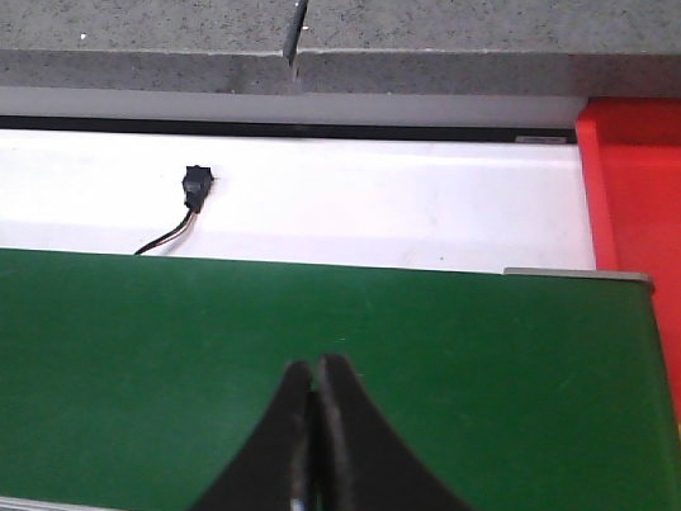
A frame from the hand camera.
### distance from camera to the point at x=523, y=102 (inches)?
19.0 inches.

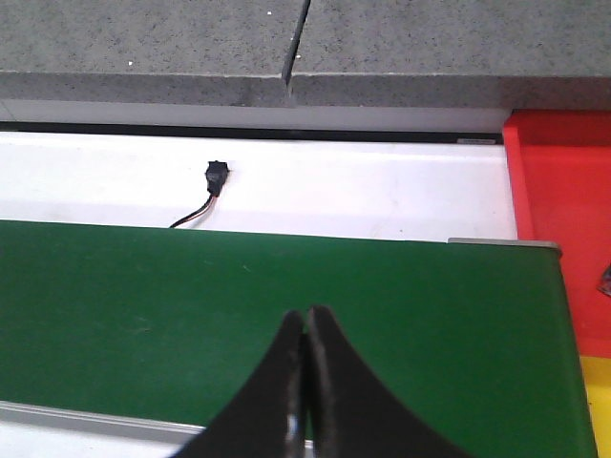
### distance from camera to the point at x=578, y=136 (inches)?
18.7 inches.

